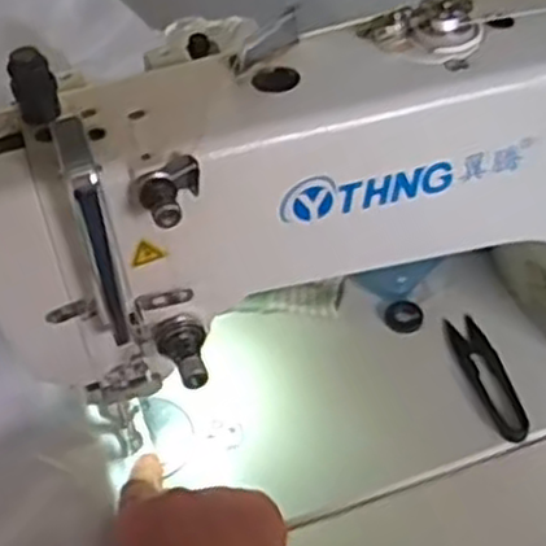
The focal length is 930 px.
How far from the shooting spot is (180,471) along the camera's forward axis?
0.554m

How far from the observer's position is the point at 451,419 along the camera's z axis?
560mm

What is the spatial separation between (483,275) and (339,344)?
0.118 metres

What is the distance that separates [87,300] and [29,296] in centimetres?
2.6

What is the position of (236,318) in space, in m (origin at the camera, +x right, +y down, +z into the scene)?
(-0.024, 0.030, 0.624)

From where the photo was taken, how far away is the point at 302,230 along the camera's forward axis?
1.423 ft

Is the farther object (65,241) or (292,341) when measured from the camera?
(292,341)

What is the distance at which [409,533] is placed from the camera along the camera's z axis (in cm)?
51.2

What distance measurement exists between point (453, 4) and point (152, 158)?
0.162m

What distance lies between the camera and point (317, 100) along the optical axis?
0.410m

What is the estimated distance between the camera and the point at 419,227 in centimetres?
45.2

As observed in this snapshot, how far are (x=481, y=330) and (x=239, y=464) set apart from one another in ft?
0.600

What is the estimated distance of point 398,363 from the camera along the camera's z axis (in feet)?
1.948

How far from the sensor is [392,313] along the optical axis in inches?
24.64

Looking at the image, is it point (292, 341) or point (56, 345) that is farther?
point (292, 341)

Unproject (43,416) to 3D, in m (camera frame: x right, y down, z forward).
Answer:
(-0.140, 0.088, 0.574)

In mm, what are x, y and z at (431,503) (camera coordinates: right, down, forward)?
(88, 128, 522)

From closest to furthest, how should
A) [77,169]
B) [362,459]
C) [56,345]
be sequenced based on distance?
1. [77,169]
2. [56,345]
3. [362,459]

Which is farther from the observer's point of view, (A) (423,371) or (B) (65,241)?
(A) (423,371)

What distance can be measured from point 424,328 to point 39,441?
253 millimetres

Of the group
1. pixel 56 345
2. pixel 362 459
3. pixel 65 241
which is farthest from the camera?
pixel 362 459

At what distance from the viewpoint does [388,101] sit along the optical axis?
413 mm

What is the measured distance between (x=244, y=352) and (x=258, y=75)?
223 millimetres
